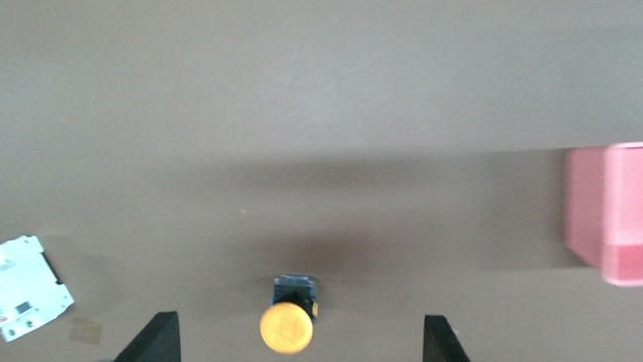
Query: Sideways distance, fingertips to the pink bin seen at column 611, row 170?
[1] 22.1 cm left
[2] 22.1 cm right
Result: 2
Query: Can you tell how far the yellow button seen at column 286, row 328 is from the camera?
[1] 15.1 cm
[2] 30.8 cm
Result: 2
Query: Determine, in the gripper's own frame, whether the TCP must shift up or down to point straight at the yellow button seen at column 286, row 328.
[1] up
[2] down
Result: 2
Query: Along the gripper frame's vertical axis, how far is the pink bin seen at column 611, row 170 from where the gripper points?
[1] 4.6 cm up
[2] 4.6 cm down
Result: 1
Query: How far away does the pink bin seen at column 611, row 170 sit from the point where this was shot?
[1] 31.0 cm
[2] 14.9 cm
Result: 1
